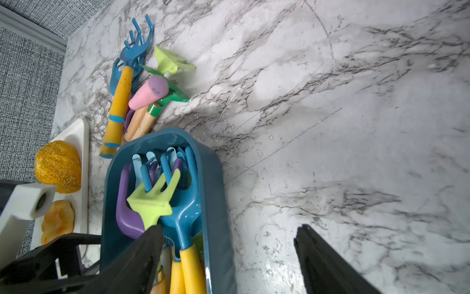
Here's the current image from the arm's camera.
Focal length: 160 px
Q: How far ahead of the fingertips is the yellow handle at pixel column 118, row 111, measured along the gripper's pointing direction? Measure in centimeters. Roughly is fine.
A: 22 cm
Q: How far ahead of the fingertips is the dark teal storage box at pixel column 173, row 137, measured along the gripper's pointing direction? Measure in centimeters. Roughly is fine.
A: 11 cm
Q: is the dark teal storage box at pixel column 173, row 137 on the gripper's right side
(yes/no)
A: no
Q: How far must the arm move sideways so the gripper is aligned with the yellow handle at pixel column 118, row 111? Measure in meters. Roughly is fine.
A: 0.20 m to the left
